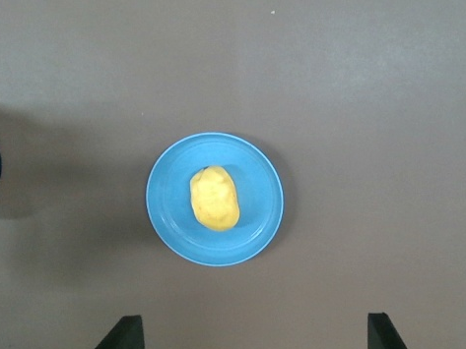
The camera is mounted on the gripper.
1. Vertical offset of the potato at 214,193 w.r.t. gripper axis, end-effector frame. (Unit: inches)
Nudge it 0.2 inches up.
2. find the forward offset of the potato at 214,193 from the fingertips along the tool axis
(Unit: inches)
Something like 13.6 inches.
3. Could you estimate how far the plate at 205,247 is from the fingertips of the gripper, in inches?
Distance is 16.6 inches.
4. Which way is the potato at 214,193, left or right of the gripper jaws?
Left, as far as I can tell.
